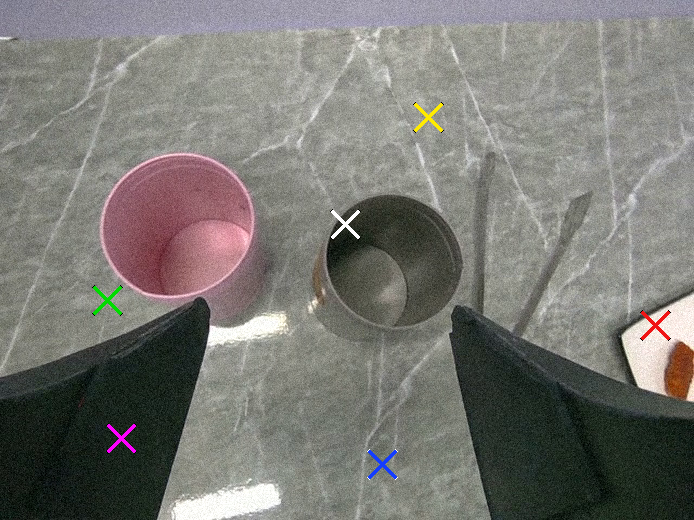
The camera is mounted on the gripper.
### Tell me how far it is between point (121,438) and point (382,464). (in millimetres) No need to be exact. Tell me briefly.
The estimated distance from point (382,464) to point (121,438) is 381 millimetres.

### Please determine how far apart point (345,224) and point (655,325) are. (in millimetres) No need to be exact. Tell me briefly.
The 3D distance between point (345,224) and point (655,325) comes to 398 millimetres.

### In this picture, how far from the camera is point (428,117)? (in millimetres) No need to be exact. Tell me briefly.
Point (428,117) appears at a camera distance of 521 millimetres.

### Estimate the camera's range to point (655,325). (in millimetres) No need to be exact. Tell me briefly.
The distance from the camera to point (655,325) is 486 millimetres.

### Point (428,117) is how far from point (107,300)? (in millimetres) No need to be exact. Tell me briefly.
Point (107,300) and point (428,117) sit about 416 millimetres from each other.

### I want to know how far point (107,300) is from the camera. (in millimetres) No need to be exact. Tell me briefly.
The camera is separated from point (107,300) by 421 millimetres.

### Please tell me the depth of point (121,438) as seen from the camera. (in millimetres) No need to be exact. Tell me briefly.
Point (121,438) lies at roughly 94 millimetres from the camera.

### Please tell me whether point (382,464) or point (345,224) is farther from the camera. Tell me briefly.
Measured from the camera, the farther of point (382,464) and point (345,224) is point (382,464).

